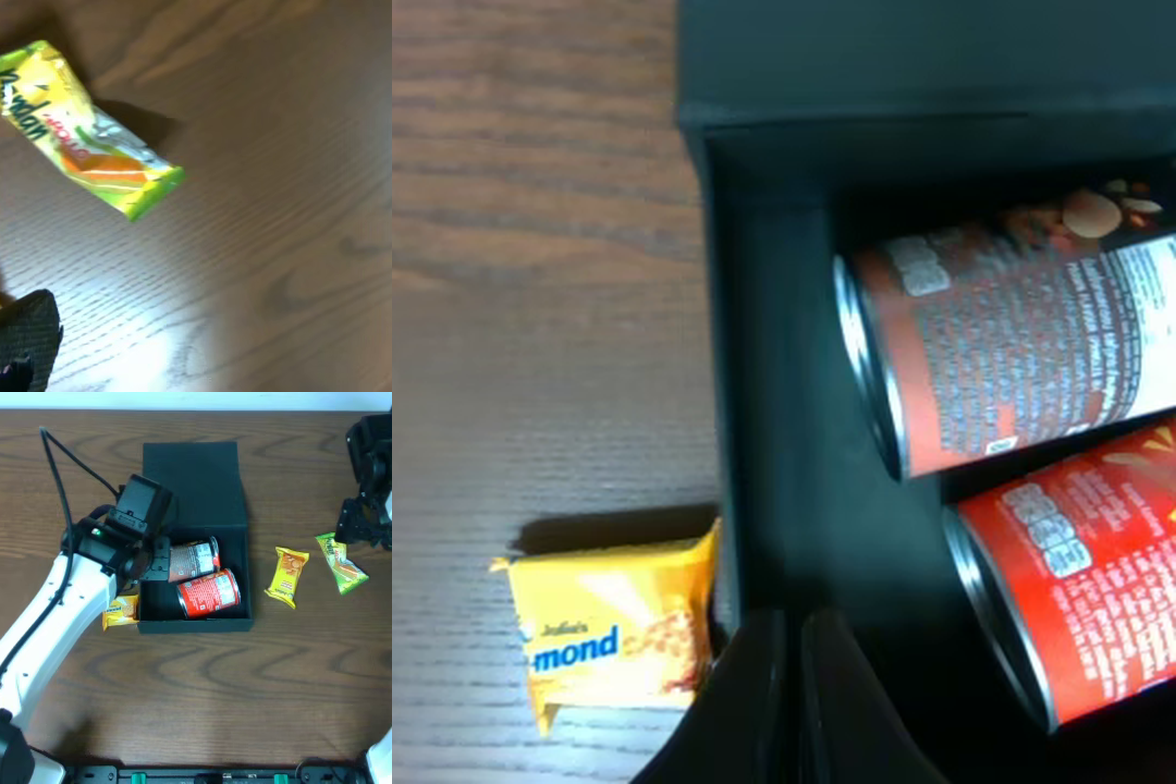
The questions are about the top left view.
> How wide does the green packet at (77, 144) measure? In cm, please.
4.0
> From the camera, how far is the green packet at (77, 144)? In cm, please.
21.7
